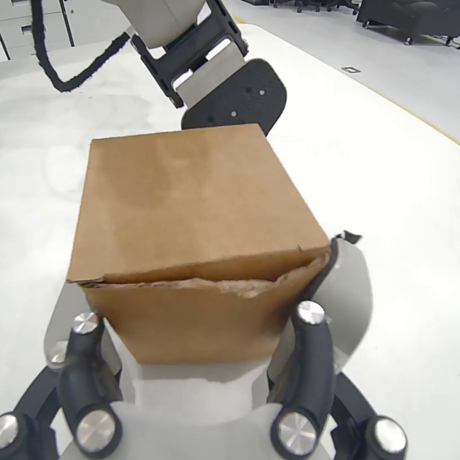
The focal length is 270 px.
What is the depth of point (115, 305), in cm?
8.5
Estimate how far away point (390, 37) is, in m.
2.90
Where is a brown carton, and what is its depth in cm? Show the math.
Position in the image: (197, 245)
Edges: (71, 258), (325, 235)
Span in pixels = sqrt((325 - 71)^2 + (258 - 235)^2) = 255 px
Physical span ≈ 7.9 cm
Distance from the camera = focal length * physical span / span in pixels = 270 * 7.9 / 255 = 8.4 cm
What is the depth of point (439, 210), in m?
0.20
